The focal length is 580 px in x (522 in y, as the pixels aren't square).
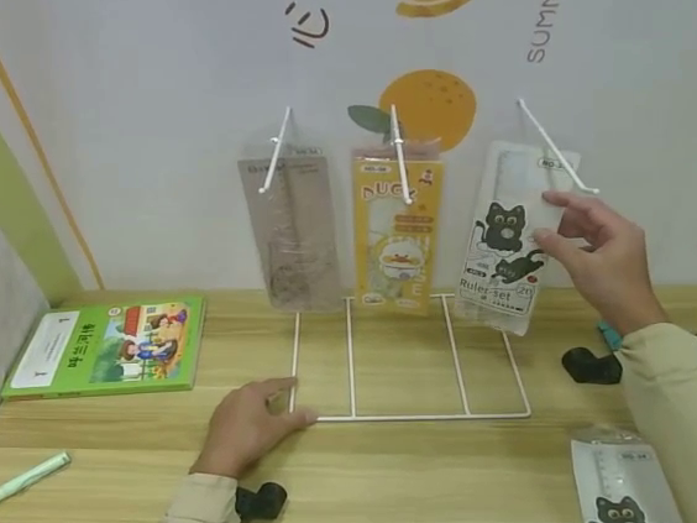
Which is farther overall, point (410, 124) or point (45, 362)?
point (45, 362)

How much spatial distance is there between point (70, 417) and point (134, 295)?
0.210 meters

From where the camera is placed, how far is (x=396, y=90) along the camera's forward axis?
58.4 cm

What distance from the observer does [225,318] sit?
74.8 centimetres

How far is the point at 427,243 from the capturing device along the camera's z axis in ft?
1.931

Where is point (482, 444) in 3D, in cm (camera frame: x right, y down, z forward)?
(13.6, 20.7, 58.1)

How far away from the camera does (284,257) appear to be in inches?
24.18

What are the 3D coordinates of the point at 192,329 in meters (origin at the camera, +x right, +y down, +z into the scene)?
(-0.196, 0.094, 0.707)

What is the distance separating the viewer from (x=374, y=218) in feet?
1.896

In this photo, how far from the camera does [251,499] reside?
1.598ft

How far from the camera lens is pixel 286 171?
1.783ft

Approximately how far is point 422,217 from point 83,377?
1.415 feet

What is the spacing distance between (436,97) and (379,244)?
0.168 m

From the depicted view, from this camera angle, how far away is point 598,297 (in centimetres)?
50.2

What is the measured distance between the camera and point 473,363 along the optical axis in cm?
67.0

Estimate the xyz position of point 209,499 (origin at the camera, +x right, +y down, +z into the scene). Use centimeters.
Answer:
(-11.4, 21.7, 45.5)

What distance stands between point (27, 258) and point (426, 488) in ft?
1.774

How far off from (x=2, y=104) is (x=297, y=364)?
16.52 inches

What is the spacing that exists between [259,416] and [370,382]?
16.4cm
